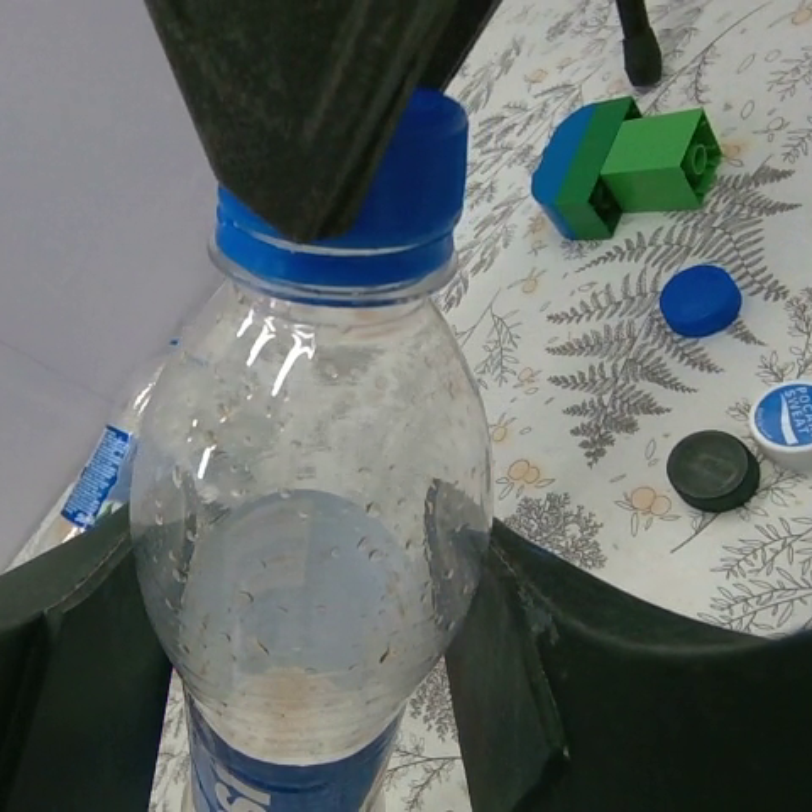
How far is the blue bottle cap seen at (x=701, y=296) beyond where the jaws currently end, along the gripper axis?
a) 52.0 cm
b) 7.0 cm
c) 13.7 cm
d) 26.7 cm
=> c
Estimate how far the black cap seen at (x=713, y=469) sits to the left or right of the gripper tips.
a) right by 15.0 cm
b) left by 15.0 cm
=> a
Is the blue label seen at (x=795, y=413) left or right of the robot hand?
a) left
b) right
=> b
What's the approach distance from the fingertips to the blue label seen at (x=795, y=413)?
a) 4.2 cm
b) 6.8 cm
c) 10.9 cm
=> b
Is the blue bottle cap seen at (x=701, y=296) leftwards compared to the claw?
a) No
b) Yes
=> a
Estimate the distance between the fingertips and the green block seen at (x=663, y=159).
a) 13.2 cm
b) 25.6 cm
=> b
